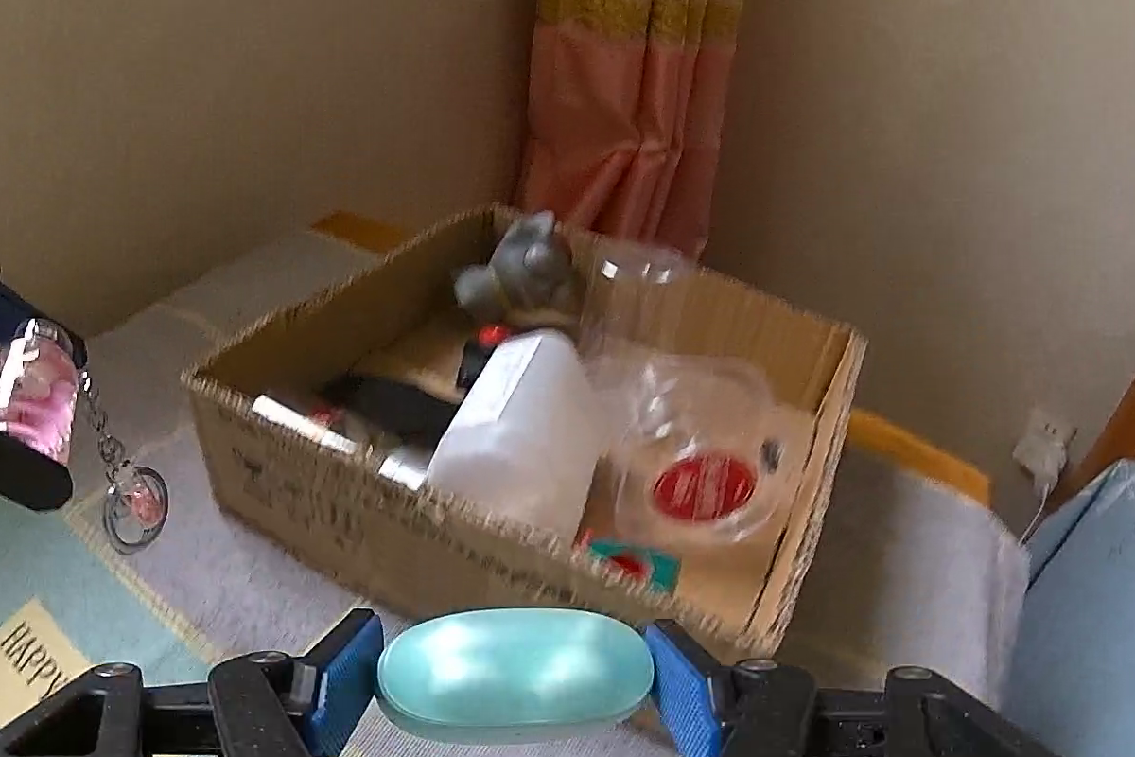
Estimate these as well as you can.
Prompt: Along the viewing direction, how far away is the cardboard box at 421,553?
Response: Around 25.4 cm

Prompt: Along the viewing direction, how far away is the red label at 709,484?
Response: Around 27.9 cm

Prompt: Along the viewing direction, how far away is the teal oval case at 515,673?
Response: Around 11.4 cm

